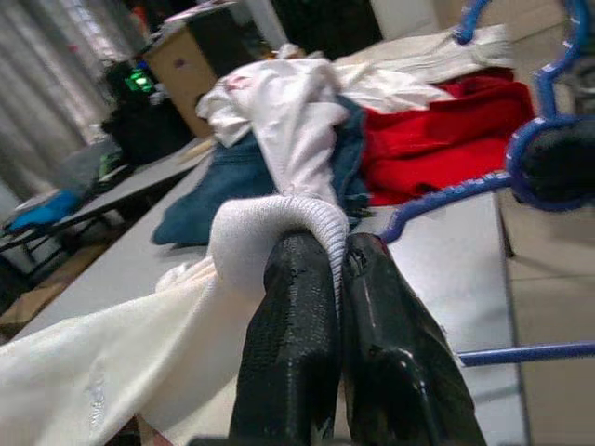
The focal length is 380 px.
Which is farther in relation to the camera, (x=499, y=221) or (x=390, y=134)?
(x=390, y=134)

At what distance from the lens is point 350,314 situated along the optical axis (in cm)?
6.5

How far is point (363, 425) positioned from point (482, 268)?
0.711 ft

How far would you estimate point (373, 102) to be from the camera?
0.49m

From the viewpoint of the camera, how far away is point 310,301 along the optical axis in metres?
0.06

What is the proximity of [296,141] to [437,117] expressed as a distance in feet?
0.52

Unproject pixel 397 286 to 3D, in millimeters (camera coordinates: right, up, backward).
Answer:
(17, -11, -66)

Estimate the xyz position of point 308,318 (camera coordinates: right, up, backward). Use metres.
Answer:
(0.001, -0.015, -0.061)

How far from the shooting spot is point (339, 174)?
374mm

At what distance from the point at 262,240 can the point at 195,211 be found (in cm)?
40.6

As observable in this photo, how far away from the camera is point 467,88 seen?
1.573 feet

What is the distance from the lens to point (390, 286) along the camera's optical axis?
6.6 cm

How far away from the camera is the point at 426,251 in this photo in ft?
0.95

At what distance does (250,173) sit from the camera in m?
0.45

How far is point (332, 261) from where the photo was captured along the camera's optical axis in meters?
0.07

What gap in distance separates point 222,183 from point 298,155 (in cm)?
14.5

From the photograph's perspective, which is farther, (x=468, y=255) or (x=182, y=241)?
(x=182, y=241)

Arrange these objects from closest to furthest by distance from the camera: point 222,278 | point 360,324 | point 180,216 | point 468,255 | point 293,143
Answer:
1. point 360,324
2. point 222,278
3. point 468,255
4. point 293,143
5. point 180,216

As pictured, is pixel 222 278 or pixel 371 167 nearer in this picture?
pixel 222 278

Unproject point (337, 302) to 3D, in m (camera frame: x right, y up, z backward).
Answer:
(0.007, -0.014, -0.070)

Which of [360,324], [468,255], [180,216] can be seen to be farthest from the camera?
[180,216]

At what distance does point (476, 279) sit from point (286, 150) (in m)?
0.21

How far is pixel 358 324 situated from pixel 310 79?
38.4cm
